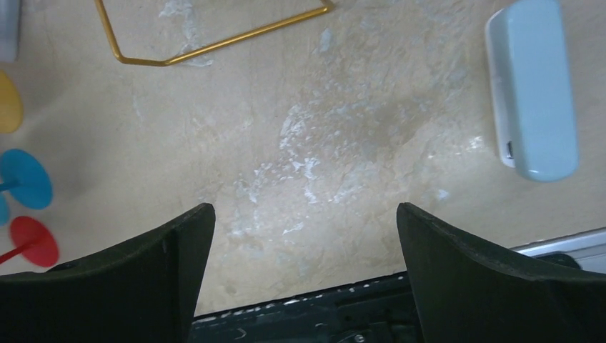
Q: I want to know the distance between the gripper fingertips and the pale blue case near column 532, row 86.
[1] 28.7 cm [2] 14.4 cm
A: [2] 14.4 cm
